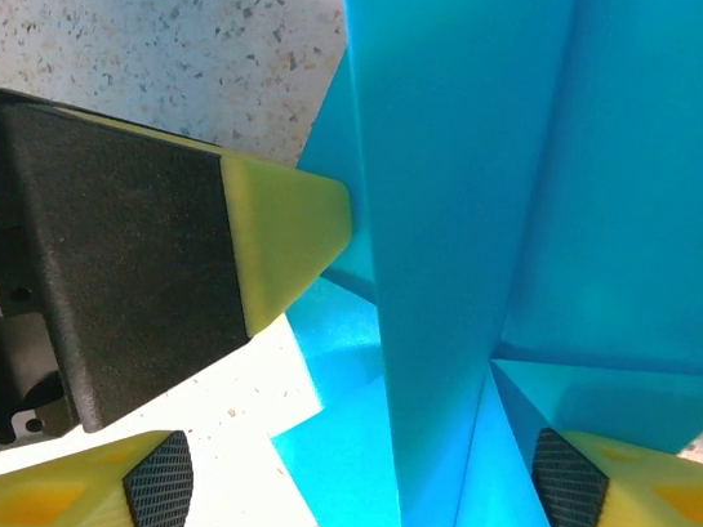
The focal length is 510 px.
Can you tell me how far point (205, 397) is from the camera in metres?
0.17

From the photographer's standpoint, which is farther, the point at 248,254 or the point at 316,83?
the point at 316,83

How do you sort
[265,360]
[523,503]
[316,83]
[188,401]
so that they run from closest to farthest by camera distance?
[523,503]
[316,83]
[265,360]
[188,401]

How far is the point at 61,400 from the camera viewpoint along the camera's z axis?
96 millimetres

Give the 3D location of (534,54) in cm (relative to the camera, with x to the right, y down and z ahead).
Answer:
(3.4, -3.9, 9.3)

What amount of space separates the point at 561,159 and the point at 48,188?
9.3 centimetres

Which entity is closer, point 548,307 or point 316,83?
point 548,307

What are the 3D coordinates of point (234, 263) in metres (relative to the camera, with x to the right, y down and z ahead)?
(-0.022, 0.000, 0.093)

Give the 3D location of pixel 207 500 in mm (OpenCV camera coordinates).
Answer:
(-51, 84, 177)

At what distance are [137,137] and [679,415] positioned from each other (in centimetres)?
11.1

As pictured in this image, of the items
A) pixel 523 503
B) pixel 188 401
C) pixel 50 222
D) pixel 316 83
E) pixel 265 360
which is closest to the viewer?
pixel 50 222

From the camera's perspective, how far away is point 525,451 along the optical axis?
4.09 inches

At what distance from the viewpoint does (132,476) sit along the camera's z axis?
0.07m

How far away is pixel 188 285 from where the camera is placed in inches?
3.60

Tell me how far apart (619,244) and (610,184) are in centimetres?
1.2

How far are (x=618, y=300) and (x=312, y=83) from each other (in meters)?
0.09

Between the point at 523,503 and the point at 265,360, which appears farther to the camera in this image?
the point at 265,360

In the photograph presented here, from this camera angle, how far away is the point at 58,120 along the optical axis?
0.08 metres

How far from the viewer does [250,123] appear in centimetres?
14.3

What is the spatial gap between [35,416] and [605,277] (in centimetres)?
11.4

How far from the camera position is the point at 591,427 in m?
0.10

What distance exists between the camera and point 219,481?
0.565ft

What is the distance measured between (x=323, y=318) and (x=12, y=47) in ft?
0.56
